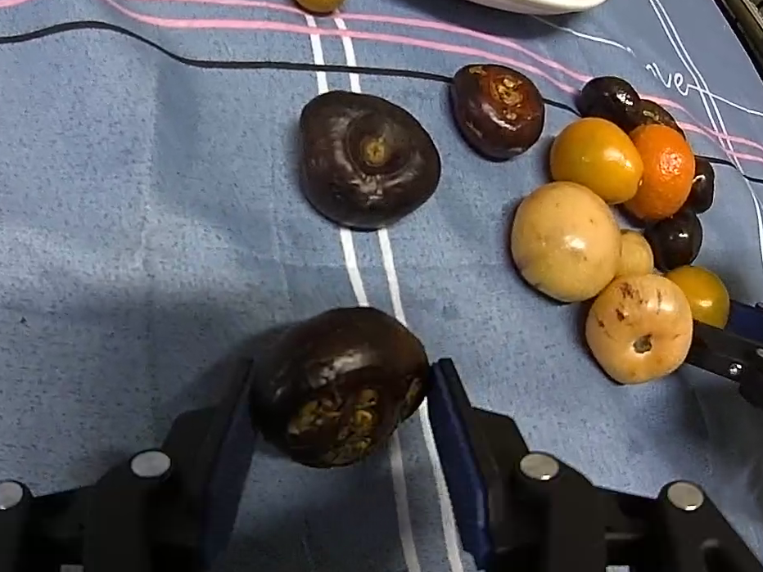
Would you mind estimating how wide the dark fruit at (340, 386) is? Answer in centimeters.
It's about 4 cm across.
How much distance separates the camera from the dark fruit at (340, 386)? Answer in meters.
The camera is 0.10 m from the dark fruit at (340, 386).
